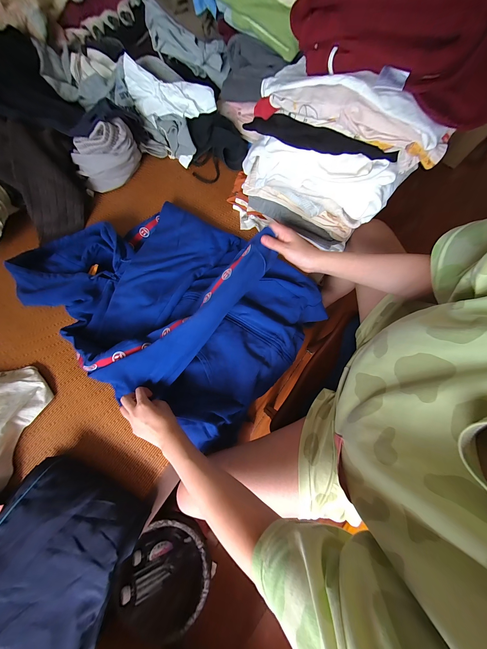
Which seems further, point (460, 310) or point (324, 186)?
point (324, 186)

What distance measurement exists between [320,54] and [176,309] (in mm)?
522

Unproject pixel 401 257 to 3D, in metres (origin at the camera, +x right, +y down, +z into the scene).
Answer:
(0.273, -0.116, 0.360)

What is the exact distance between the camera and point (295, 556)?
0.711 ft

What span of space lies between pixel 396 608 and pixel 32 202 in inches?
38.03

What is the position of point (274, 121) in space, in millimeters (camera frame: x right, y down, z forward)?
(57, -366, 378)

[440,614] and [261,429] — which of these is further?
[261,429]

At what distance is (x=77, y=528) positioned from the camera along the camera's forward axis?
37.3 centimetres

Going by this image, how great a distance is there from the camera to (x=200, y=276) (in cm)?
58.6

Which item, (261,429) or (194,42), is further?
(261,429)

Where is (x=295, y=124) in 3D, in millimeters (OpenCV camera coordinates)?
(91, -349, 365)

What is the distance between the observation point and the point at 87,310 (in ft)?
1.77

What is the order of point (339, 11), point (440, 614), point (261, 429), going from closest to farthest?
point (440, 614), point (339, 11), point (261, 429)

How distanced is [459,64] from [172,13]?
78.1cm

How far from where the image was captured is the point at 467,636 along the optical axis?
0.374ft

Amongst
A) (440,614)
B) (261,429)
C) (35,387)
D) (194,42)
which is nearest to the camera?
(440,614)

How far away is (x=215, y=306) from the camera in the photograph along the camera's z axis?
1.526 ft

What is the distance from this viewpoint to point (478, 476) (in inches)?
5.87

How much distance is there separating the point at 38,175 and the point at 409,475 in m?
0.95

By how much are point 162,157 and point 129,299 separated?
542mm

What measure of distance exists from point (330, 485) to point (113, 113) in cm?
100.5

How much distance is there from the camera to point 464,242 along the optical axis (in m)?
0.27

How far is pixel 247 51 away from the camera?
20.97 inches
